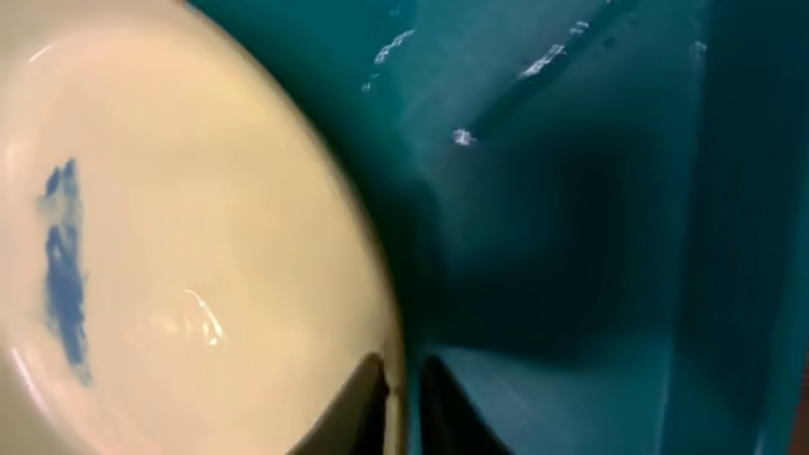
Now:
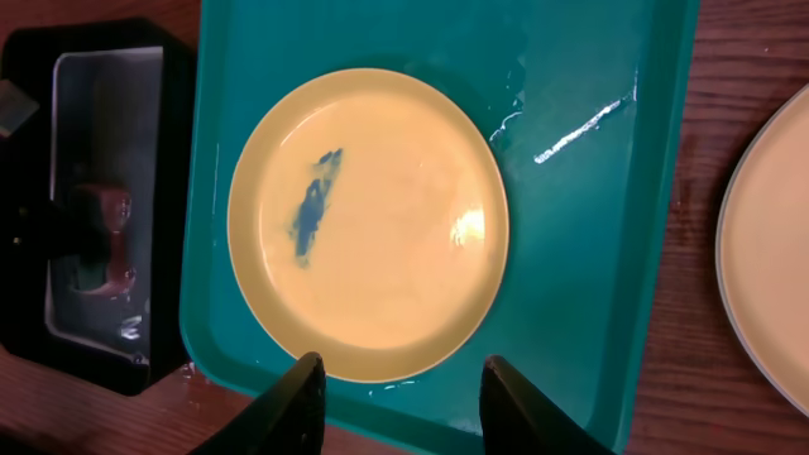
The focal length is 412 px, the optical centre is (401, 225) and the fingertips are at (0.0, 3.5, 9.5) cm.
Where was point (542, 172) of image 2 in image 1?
[480, 168]
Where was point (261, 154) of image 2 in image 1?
out of view
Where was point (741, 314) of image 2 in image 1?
out of view
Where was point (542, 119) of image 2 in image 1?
[461, 39]
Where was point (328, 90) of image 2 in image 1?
out of view
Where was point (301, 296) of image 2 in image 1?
[99, 430]
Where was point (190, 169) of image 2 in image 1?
out of view
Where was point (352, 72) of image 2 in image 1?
out of view
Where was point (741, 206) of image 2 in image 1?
out of view
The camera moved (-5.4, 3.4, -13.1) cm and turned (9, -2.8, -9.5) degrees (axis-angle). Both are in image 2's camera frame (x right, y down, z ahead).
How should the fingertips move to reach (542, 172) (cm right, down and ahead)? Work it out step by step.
Match in image 1: (480, 168)
Lens distortion: small
With the camera's turn undone = (480, 168) rotated by (-9, 2.8, 9.5) degrees = (503, 248)
Shift in y = 248 − 172 = 76 px
Pixels from centre = 248 − 225 = 23 px
Depth = (focal length × move down − pixels from centre × move ahead) ÷ shift = (412 × 3.4 − 23 × (-13.1)) ÷ 76 = (1400.8 − (-301.3)) ÷ 76 = 1702.1 ÷ 76 = 22.4 cm
Right of the camera = (x − centre x) × depth ÷ focal length = (542 − 401) × 22.4 ÷ 412 = 7.7 cm
Down from the camera = (y − centre y) × depth ÷ focal length = (172 − 225) × 22.4 ÷ 412 = -2.9 cm
Offset = (right, down, depth) − fingertips = (7.7, -2.9, 22.4) − (0.0, 3.5, 9.5) = (7.7, -6.4, 12.9) cm
Between the fingers? no
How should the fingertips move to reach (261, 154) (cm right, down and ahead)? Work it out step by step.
Match in image 1: out of view, so can't triangulate
Estimated depth ≈ 27.7 cm
Right of the camera = (x − centre x) × depth ÷ focal length = (261 − 401) × 27.7 ÷ 412 = -9.4 cm
Down from the camera = (y − centre y) × depth ÷ focal length = (154 − 225) × 27.7 ÷ 412 = -4.8 cm
Offset = (right, down, depth) − fingertips = (-9.4, -4.8, 27.7) − (0.0, 3.5, 9.5) = (-9.4, -8.3, 18.2) cm
Between the fingers? no
